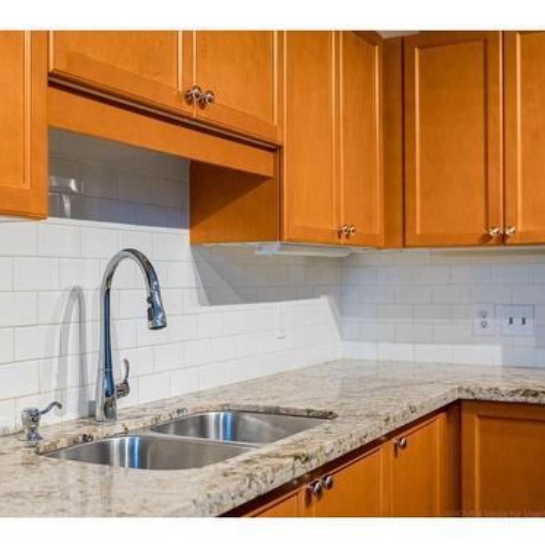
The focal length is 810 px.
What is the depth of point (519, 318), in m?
3.26
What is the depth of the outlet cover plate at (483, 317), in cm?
333.0
